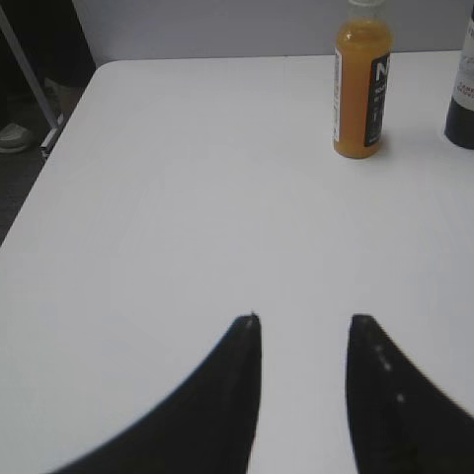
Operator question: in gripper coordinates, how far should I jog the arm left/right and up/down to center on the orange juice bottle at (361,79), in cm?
5.7cm right and 4.1cm up
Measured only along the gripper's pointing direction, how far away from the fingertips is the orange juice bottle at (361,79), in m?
~0.361m
